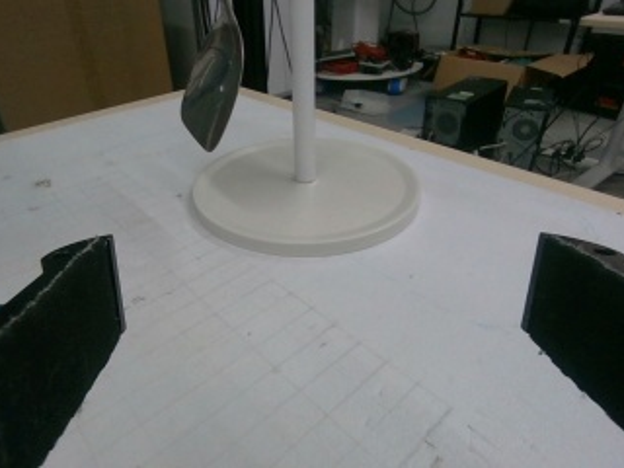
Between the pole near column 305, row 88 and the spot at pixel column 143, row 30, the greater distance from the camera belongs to the spot at pixel column 143, row 30.
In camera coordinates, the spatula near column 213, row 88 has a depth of 30.3 cm.
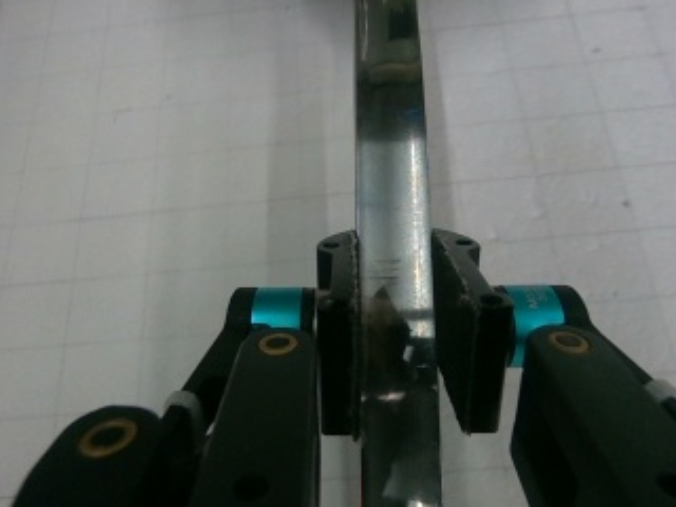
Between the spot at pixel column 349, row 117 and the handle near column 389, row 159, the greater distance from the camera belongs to the spot at pixel column 349, row 117.
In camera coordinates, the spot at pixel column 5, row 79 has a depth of 17.2 cm.
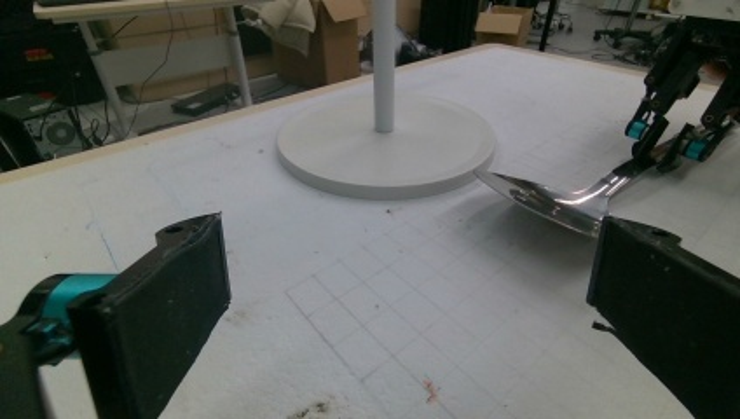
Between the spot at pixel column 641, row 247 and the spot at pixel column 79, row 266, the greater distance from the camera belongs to the spot at pixel column 79, row 266.
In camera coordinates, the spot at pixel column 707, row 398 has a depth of 6.1 cm.
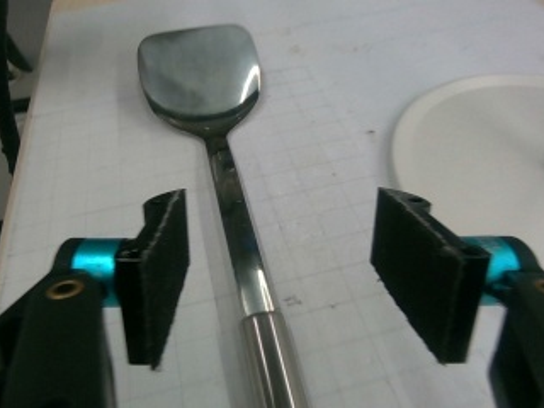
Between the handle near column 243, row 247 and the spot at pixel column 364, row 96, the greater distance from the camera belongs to the spot at pixel column 364, row 96.
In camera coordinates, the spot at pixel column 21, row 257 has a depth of 21.3 cm.
